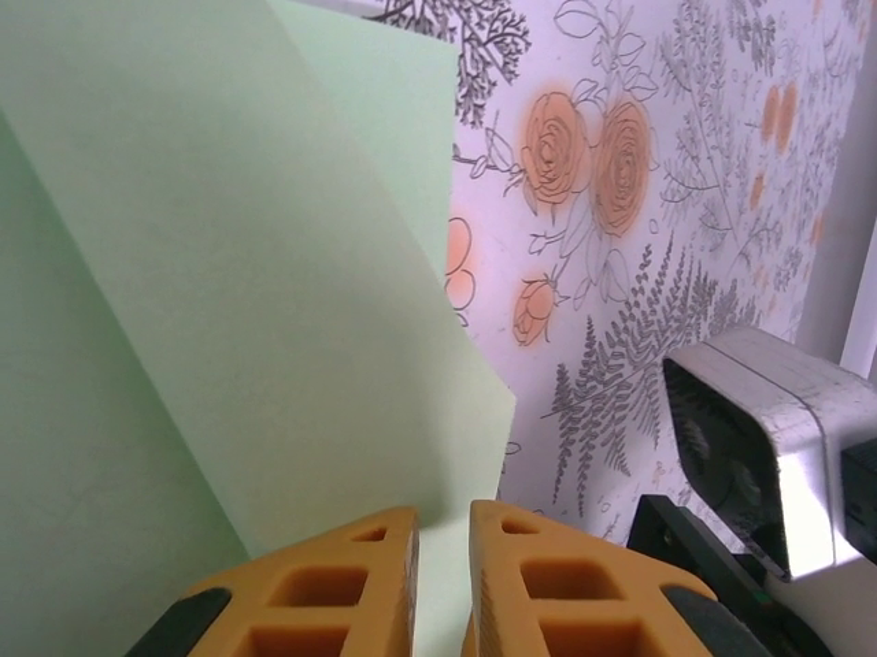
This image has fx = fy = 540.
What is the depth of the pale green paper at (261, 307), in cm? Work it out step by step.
Actual size ≈ 4.4 cm
Opposite edges: (149, 374), (403, 223)
Size in pixels = √((403 - 149)² + (374 - 223)²) = 295 px
Depth = focal length · actual size / size in pixels = 540 · 4.4 / 295 = 8.1 cm
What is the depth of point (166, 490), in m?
0.075
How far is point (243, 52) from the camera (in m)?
0.068
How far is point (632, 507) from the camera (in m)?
0.240
